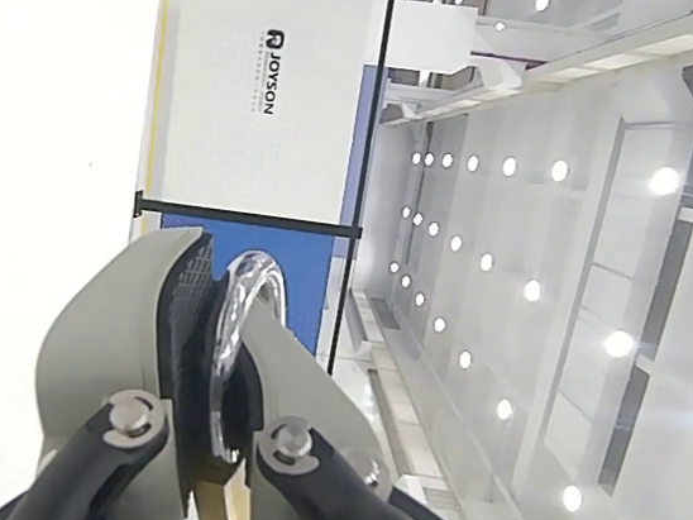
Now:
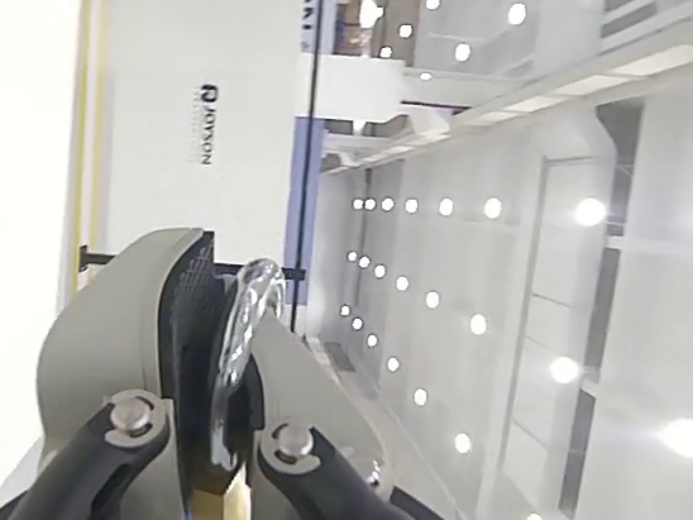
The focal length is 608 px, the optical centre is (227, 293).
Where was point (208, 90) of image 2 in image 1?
[274, 35]
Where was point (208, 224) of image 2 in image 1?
[263, 175]
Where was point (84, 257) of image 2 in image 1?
[140, 203]
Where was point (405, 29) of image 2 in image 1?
out of view
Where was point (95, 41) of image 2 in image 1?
out of view
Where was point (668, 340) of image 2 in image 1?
out of view
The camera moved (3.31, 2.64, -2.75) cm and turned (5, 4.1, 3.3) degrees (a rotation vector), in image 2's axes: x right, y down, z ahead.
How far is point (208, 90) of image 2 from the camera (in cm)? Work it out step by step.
Match in image 1: (274, 35)
Lens distortion: small
With the camera's turn undone = (274, 35) rotated by (-5, -4.1, -3.3) degrees = (217, 95)
Shift in x = 217 - 208 = 9 px, too small to triangulate
Depth by eye ≈ 274.0 cm
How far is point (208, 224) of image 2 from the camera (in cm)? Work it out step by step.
Match in image 1: (263, 175)
Lens distortion: small
With the camera's turn undone = (263, 175) rotated by (-5, -4.1, -3.3) degrees = (214, 229)
Shift in x = 214 - 208 = 6 px, too small to triangulate
Depth by eye ≈ 290.4 cm
